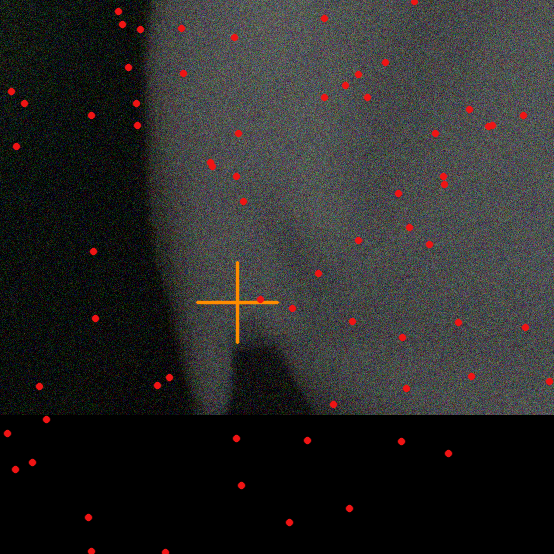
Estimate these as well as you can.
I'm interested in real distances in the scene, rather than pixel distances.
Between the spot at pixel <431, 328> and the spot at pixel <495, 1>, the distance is 1.6 inches.
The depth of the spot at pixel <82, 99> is 4.7 inches.
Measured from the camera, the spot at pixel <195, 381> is 4.2 inches away.
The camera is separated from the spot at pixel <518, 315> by 5.1 inches.
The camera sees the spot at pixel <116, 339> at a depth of 5.1 inches.
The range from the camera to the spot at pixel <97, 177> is 4.8 inches.
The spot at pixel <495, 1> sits 4.8 inches from the camera.
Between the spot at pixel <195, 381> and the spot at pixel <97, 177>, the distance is 1.2 inches.
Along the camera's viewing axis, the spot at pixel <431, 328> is 5.1 inches out.
